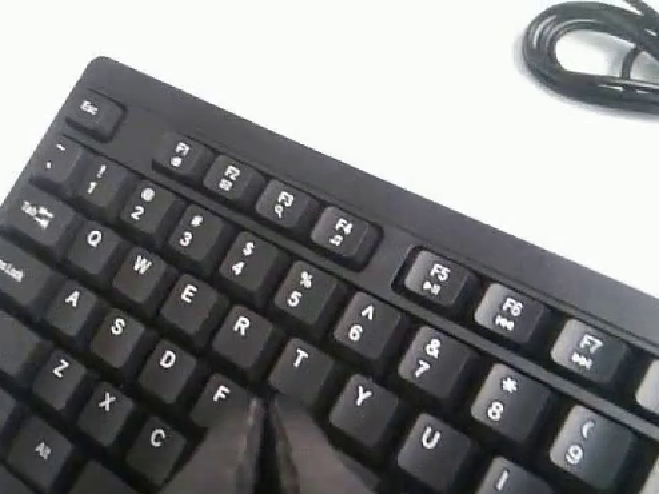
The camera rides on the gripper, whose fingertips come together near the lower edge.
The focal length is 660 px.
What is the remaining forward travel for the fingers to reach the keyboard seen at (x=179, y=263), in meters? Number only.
0.087
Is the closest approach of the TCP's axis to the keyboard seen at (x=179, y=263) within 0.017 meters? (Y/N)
N.
